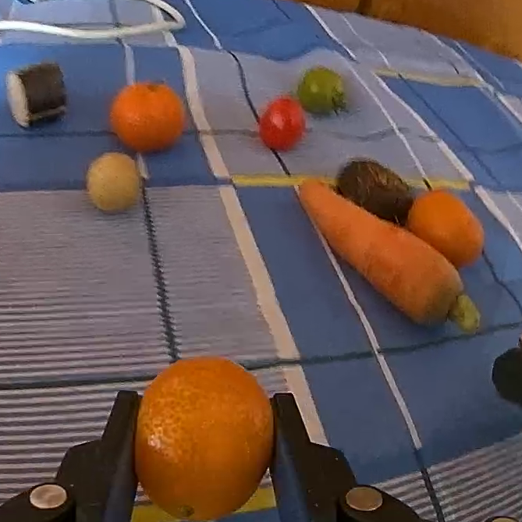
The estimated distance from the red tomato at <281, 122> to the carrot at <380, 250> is 9.9 centimeters.
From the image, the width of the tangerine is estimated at 3.9 centimeters.
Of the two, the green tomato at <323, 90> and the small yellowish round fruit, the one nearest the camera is the small yellowish round fruit.
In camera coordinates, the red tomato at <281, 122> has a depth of 24.8 centimeters.
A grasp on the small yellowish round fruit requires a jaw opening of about 2.4 centimeters.
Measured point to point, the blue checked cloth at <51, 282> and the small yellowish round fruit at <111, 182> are 5.0 centimeters apart.
